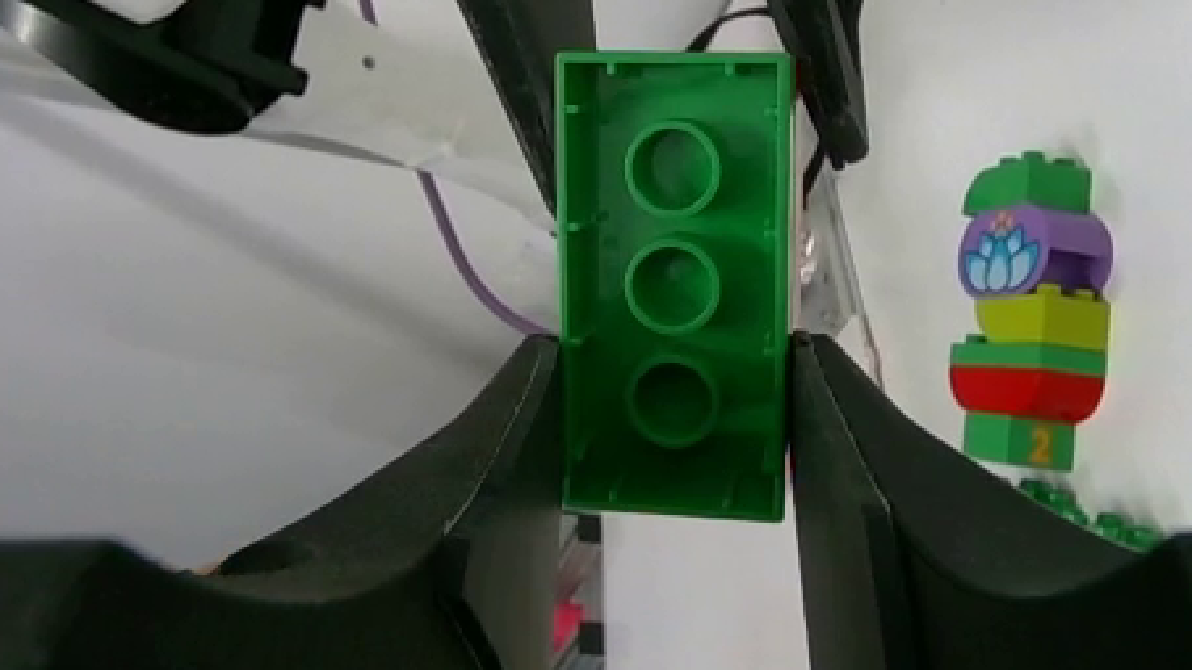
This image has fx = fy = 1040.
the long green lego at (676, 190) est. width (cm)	3.1
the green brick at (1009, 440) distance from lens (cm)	40.9
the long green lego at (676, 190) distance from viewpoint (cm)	14.1
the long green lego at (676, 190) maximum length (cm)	6.2
